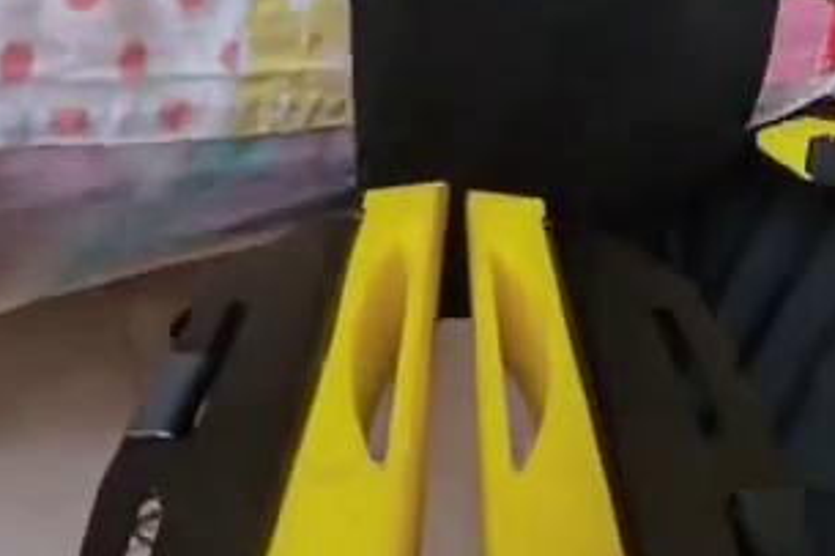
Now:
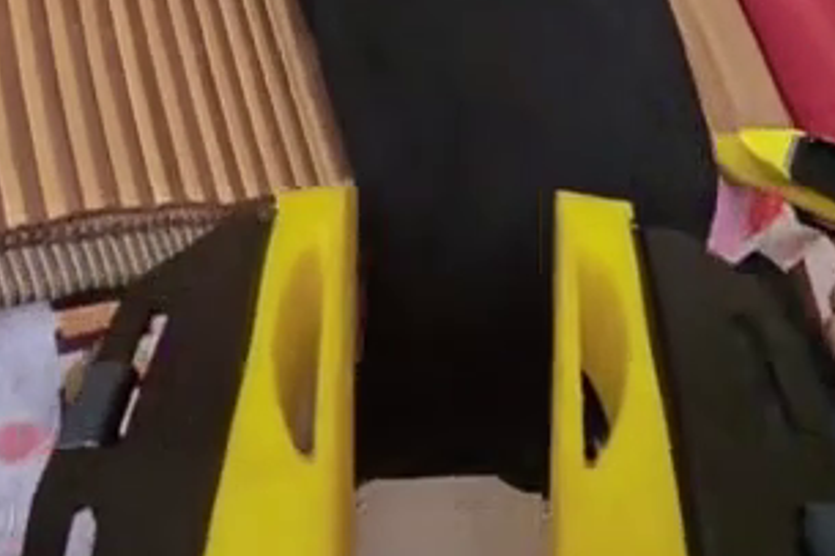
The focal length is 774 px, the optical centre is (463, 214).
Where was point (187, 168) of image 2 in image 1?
out of view
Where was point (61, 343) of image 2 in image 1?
out of view
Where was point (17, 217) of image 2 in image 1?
out of view
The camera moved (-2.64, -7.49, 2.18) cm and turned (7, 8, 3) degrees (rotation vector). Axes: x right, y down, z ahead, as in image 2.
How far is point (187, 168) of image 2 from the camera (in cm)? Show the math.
In image 1: out of view, so can't triangulate
Depth ≈ 17.0 cm
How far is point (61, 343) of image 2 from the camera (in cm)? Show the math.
In image 1: out of view, so can't triangulate
Depth ≈ 14.5 cm
